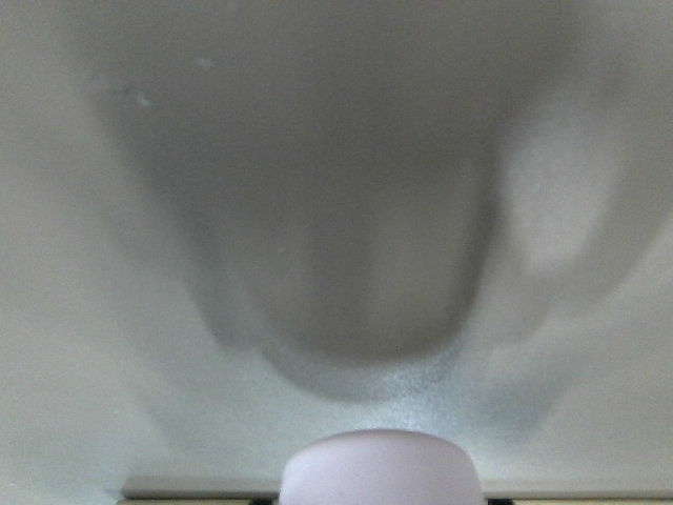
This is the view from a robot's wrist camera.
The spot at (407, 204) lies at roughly 10 cm from the camera.
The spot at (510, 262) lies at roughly 11 cm from the camera.
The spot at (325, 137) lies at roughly 8 cm from the camera.
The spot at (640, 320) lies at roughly 12 cm from the camera.
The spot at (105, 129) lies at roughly 8 cm from the camera.
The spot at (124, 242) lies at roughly 11 cm from the camera.
